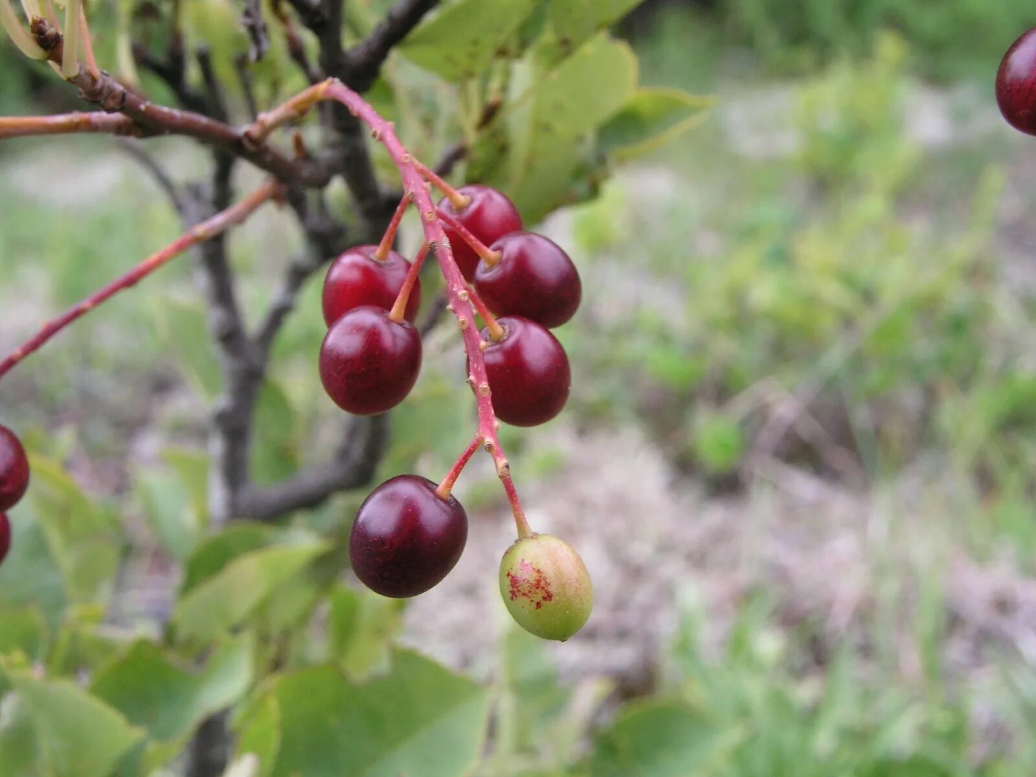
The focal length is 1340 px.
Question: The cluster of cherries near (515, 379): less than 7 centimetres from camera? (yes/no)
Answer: no

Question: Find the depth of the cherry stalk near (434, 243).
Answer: 9.7 centimetres

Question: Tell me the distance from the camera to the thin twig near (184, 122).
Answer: 11.6 centimetres

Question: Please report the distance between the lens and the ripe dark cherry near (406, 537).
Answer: 9.7 centimetres

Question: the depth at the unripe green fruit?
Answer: 9.8 centimetres

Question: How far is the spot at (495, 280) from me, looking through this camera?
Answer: 10.9 centimetres

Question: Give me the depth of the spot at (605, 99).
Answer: 14.1 centimetres

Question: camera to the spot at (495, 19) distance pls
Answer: 12.7 centimetres

